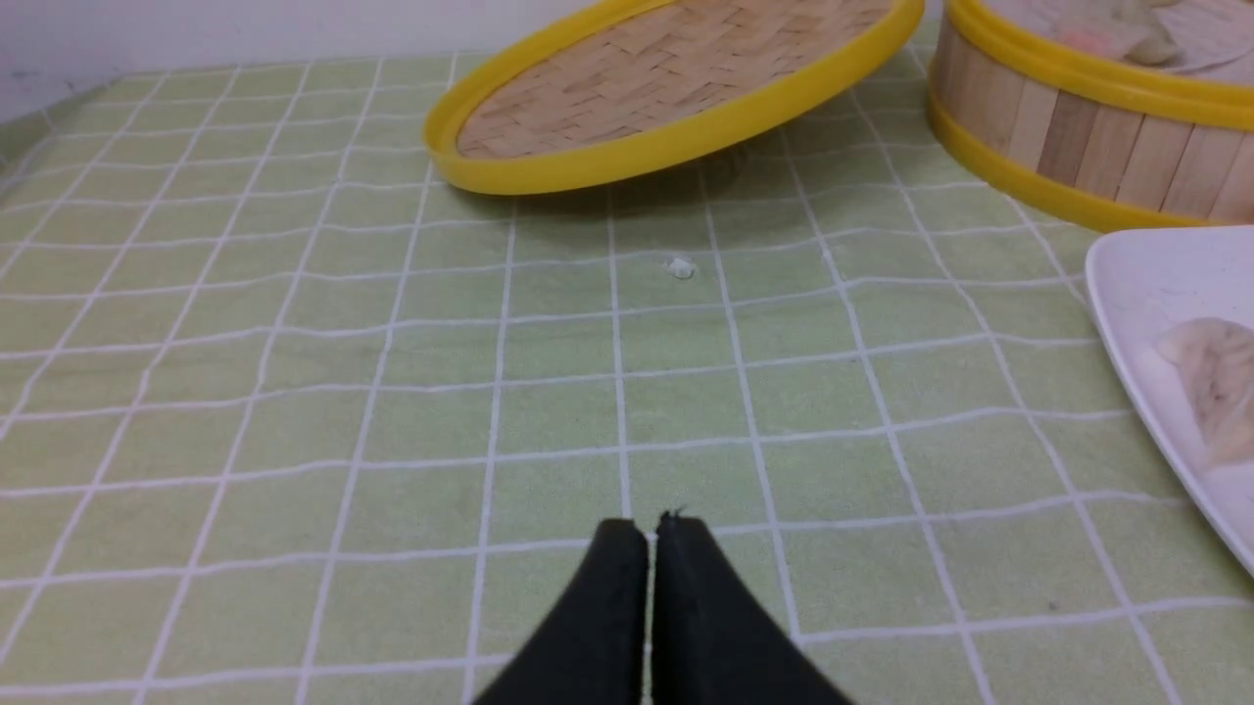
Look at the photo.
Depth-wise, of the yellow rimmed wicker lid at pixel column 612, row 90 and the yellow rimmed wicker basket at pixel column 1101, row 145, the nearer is the yellow rimmed wicker basket.
